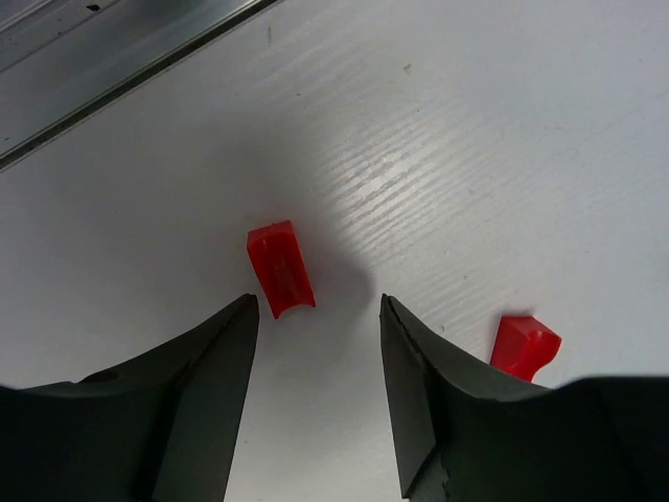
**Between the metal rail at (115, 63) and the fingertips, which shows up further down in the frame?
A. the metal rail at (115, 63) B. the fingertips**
B.

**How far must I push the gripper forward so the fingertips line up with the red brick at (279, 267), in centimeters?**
0.5 centimeters

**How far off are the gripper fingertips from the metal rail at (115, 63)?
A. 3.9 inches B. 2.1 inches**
A.

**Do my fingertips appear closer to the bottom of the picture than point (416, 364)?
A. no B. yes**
A.

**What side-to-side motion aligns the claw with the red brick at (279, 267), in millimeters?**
13 millimeters to the left

